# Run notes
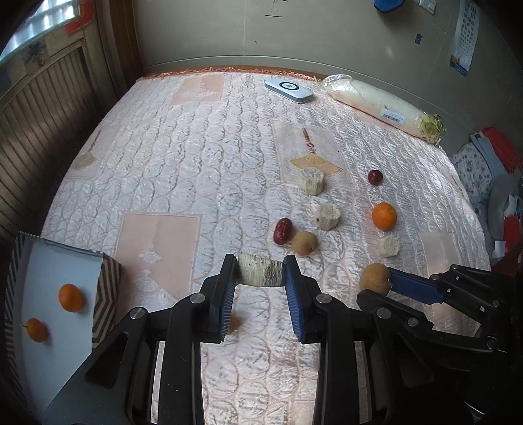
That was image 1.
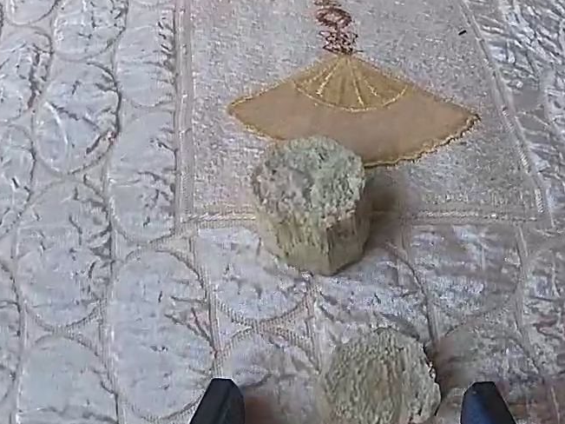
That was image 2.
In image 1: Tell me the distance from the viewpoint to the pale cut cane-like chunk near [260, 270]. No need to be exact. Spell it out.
one hundred four millimetres
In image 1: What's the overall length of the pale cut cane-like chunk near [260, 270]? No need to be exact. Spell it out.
twenty-five millimetres
